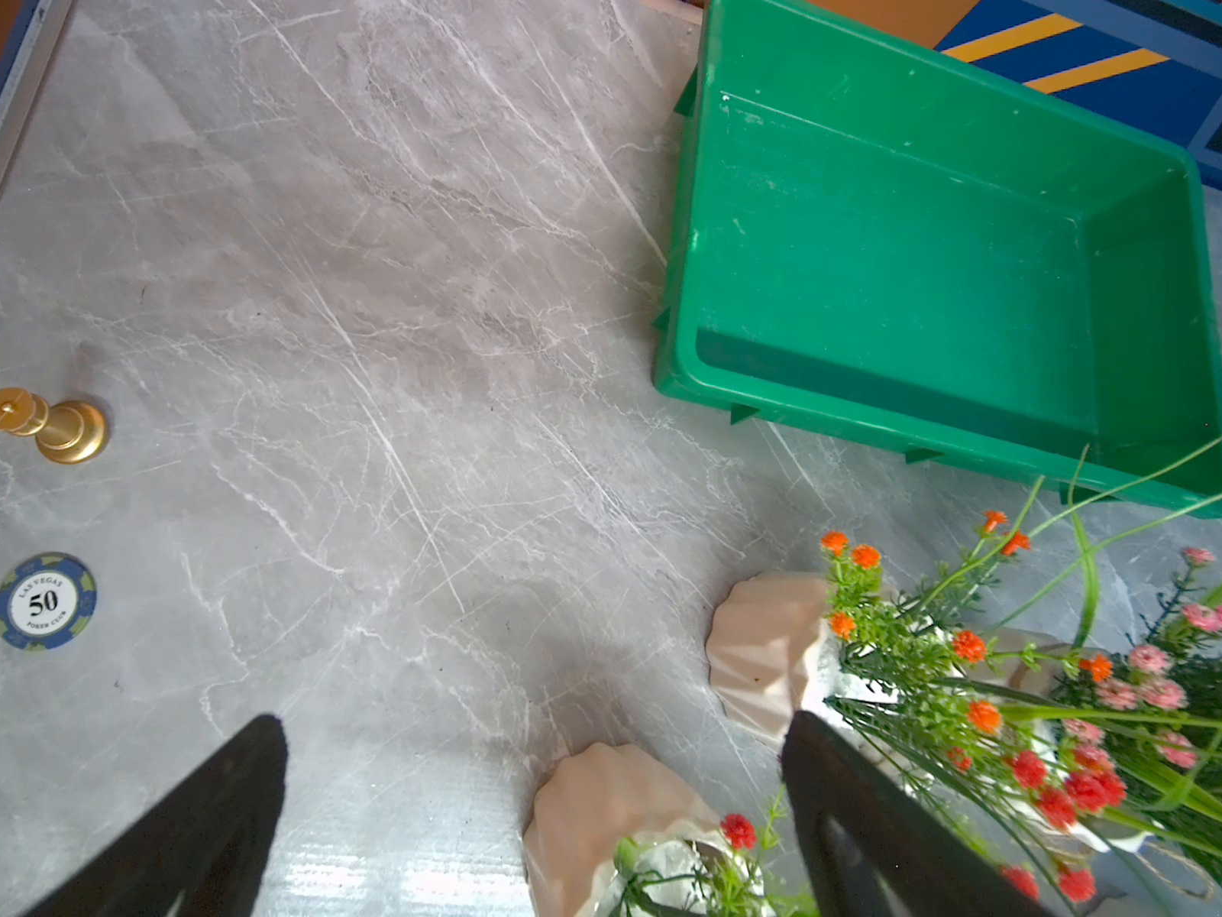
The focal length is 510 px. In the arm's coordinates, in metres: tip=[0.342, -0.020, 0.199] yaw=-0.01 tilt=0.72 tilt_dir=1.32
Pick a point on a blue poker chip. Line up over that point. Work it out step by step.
Blue poker chip: at (46, 601)
Spot straight below the gripper: (469, 633)
Gap right in the picture ≈ -0.195 m
Gap up in the picture ≈ 0.019 m
Picture right, in the arm's axes = (cos(yaw), sin(yaw)) = (cos(-0.01), sin(-0.01)) = (1.000, -0.010)
Picture up, in the arm's axes = (-sin(yaw), cos(yaw)) = (0.010, 1.000)
Move = gap right * picture right + gap up * picture up = -0.195 * (1.000, -0.010) + 0.019 * (0.010, 1.000) = (-0.195, 0.021) m
New position = tip + move = (0.342, -0.020) + (-0.195, 0.021) = (0.147, 0.001) m
Length of the move = sqrt((-0.195)^2 + 0.021^2) = 0.196 m
Lined up already (within 0.02 m)? 0.196 >= 0.02, so no
